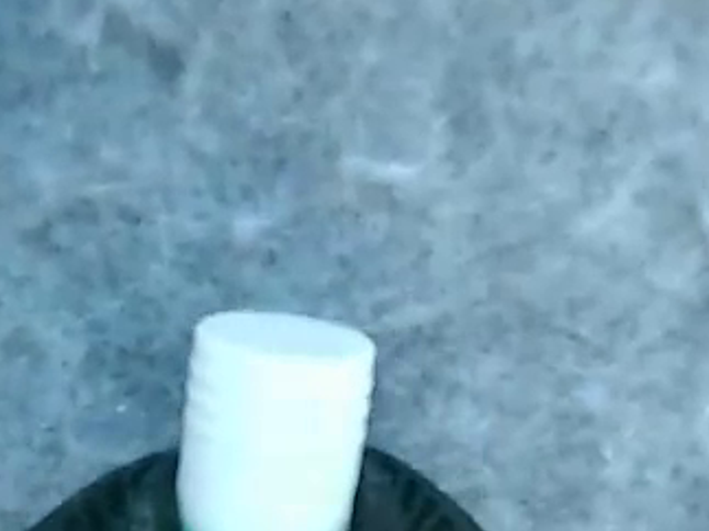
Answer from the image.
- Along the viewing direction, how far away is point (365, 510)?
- Approximately 11.4 cm.
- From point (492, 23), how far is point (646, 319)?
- approx 3.8 cm
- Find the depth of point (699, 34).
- The depth is 11.0 cm.
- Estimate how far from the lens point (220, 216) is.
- Roughly 11.5 cm from the viewpoint.
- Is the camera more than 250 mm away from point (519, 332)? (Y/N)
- N
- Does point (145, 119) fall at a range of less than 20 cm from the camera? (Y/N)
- Y
